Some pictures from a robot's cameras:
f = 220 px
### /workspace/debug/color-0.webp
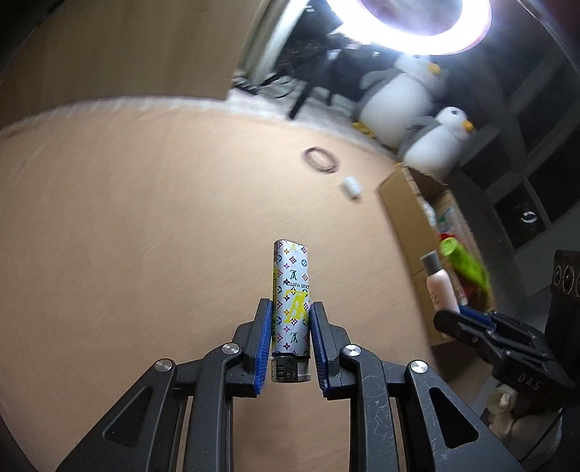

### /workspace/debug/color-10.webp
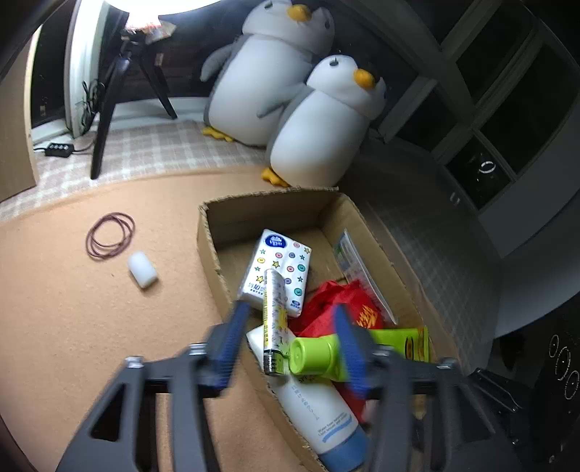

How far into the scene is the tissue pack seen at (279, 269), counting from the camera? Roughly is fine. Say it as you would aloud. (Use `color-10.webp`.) twenty centimetres
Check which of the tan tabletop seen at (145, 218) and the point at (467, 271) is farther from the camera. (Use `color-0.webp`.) the point at (467, 271)
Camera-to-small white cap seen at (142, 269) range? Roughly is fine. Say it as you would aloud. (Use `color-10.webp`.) seventeen centimetres
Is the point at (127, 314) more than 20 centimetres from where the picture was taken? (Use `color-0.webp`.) no
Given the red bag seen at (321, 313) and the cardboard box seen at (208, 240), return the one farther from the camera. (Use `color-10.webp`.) the red bag
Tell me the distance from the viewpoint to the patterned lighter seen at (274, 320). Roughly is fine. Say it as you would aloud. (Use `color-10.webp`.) sixteen centimetres
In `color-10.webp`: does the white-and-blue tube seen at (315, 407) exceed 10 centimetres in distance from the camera yes
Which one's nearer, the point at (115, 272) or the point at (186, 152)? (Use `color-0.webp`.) the point at (115, 272)
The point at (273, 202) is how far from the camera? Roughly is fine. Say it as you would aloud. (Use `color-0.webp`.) twenty-three centimetres
